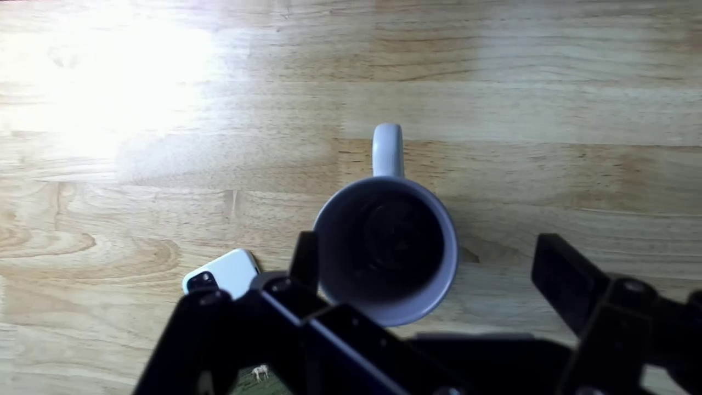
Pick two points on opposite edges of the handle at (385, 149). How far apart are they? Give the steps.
Actual span ≈ 1.8 cm
Edges: (372, 150), (402, 149)
Span in the image = √((402 - 372)² + (150 - 149)²) = 30 px
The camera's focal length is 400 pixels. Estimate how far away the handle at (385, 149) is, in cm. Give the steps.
Distance = focal length · actual span / span in the image = 400 · 1.8 / 30 = 24.0 cm
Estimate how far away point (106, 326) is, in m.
0.404
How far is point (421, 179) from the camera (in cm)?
34.8
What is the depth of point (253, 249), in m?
0.376
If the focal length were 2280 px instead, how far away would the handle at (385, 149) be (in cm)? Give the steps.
Distance = focal length · actual span / span in the image = 2280 · 1.8 / 30 = 136.8 cm
